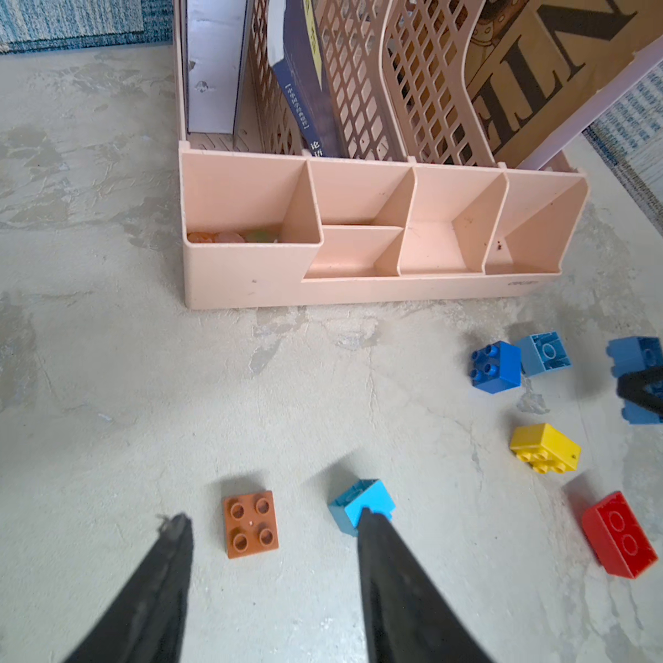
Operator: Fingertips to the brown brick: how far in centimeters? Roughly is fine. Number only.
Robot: 15
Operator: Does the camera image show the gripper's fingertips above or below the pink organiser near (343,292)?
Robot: below
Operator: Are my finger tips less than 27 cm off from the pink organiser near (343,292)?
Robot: yes
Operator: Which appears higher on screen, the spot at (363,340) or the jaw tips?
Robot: the spot at (363,340)
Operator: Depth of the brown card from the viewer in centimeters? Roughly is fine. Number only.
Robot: 27
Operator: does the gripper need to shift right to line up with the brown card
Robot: yes
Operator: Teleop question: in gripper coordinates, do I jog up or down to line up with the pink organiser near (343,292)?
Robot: down
